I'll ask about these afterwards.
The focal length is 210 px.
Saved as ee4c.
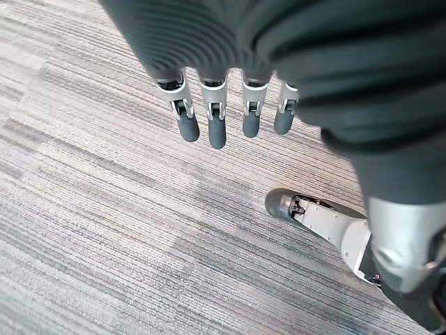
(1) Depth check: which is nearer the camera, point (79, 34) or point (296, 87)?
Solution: point (296, 87)
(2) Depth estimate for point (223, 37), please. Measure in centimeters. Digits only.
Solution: 6.1
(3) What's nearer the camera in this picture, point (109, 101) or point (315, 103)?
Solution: point (315, 103)
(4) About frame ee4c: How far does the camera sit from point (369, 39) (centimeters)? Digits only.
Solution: 4.6
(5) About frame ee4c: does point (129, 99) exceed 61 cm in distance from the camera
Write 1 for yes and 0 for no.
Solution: 0
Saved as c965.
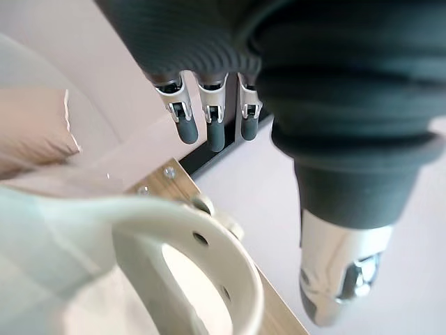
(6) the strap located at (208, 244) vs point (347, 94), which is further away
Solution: strap located at (208, 244)
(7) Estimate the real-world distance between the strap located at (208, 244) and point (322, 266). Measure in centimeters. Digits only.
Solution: 4.4
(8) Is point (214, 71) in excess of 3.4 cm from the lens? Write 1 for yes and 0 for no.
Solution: 1
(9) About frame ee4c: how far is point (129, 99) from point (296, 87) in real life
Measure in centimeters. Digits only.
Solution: 51.7
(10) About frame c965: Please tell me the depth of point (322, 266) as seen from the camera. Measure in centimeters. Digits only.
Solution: 6.2
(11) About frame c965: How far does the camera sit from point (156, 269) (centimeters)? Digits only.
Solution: 9.3
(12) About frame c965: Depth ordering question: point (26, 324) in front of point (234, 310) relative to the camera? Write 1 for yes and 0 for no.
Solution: 1
